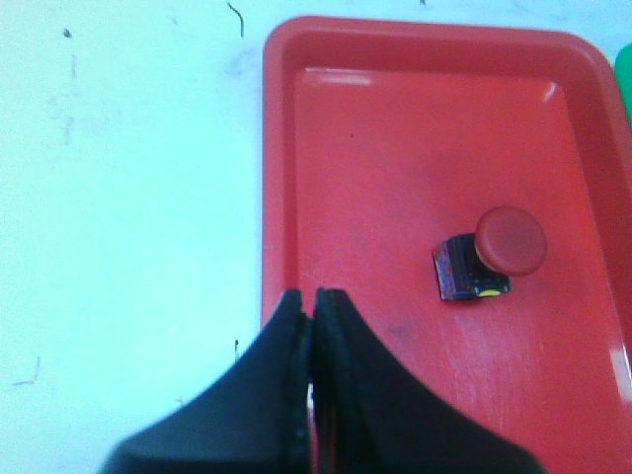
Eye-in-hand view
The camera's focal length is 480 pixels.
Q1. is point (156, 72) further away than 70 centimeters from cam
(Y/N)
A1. N

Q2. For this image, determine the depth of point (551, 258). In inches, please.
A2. 13.2 inches

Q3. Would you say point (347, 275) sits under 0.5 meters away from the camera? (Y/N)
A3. Y

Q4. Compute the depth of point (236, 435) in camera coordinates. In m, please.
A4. 0.062 meters

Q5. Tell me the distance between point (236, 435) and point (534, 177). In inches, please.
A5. 13.7 inches

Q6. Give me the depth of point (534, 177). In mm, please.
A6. 359 millimeters

